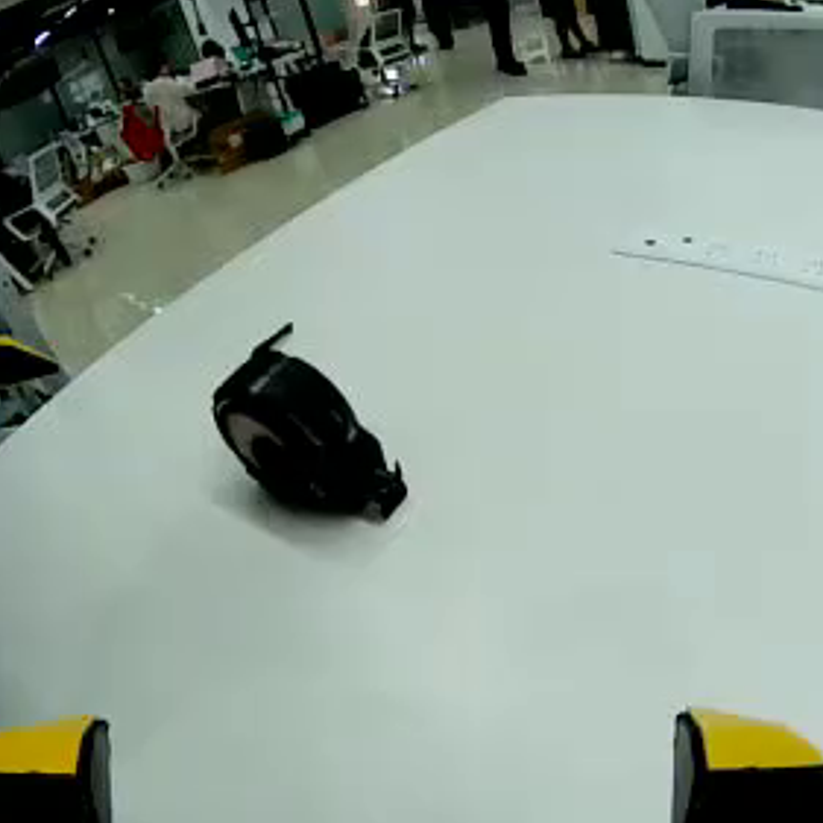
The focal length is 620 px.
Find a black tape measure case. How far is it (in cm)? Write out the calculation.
Pixel: (285, 423)
Opposite edges: (243, 364), (357, 513)
Apparent size = √((357 − 243)² + (513 − 364)²) = 188 px
True size ≈ 10.5 cm
Depth = focal length × true size ÷ apparent size = 620 × 10.5 ÷ 188 = 34.6 cm
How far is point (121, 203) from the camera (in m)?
4.71
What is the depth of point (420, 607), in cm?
29.4
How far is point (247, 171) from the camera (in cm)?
412.3
